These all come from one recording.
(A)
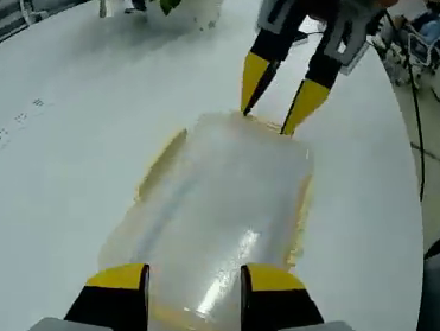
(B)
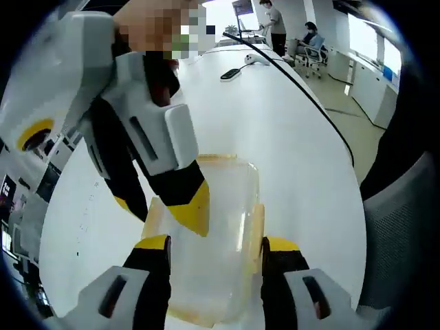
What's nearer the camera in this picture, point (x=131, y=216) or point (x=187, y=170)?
Point (x=187, y=170) sits closer.
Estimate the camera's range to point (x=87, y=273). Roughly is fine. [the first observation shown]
Roughly 19cm from the viewpoint.
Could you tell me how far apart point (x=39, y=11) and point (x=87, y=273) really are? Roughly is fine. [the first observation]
Roughly 201cm.
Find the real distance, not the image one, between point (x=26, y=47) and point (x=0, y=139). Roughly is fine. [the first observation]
44cm or so.
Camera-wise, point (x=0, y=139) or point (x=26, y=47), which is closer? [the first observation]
Should be point (x=0, y=139).
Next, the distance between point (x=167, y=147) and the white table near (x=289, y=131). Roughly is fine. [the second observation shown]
They're about 27cm apart.
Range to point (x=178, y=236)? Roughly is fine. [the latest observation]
That's 20cm.
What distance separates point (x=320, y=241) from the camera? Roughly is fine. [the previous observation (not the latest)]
Approximately 23cm.
